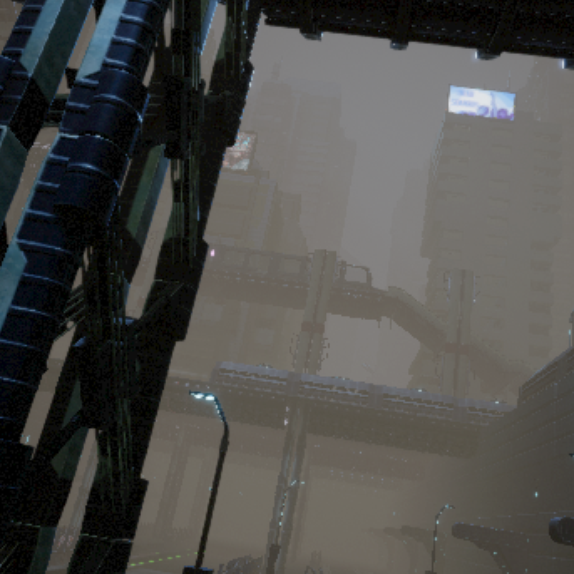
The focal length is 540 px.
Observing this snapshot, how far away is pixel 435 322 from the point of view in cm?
5356

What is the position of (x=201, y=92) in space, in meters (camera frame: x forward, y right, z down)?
(6.51, -0.96, -2.20)

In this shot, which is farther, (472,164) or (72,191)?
(472,164)

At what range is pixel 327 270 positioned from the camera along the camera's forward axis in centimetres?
5425

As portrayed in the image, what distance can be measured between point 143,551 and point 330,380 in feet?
71.8

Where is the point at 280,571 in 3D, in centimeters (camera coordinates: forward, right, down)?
(3362, -39, 1884)

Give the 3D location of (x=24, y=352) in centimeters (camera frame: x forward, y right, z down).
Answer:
(370, -177, 46)

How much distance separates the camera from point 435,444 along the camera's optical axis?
1434 inches

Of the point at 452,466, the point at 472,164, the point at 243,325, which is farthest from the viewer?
the point at 472,164

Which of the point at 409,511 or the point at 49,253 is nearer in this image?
the point at 49,253

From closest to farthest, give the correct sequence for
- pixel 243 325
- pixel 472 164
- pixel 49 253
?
pixel 49 253 → pixel 243 325 → pixel 472 164

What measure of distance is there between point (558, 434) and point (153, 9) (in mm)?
24584

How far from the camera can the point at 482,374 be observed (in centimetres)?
5415

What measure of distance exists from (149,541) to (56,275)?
52289 mm

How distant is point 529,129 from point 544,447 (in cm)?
6612

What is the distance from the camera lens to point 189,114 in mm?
6335

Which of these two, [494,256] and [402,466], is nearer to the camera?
[402,466]

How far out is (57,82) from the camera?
5.07 m

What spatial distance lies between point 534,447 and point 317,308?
28.7 meters

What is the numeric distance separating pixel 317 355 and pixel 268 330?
66.0 feet

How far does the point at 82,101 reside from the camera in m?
4.57

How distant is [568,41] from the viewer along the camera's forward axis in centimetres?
741

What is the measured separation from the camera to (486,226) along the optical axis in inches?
2845
